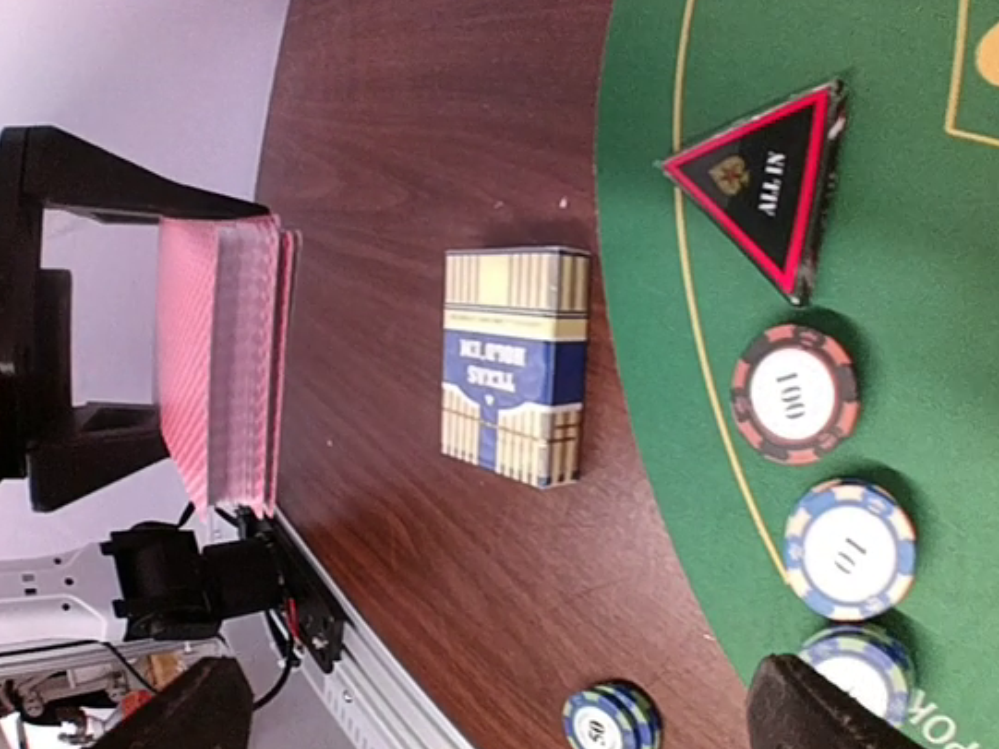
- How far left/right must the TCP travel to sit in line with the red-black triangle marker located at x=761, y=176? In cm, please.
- About 8 centimetres to the right, I think.
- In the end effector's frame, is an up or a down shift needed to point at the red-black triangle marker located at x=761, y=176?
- It's up in the gripper's frame.
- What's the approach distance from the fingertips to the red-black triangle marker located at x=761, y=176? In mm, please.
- Roughly 113 millimetres.
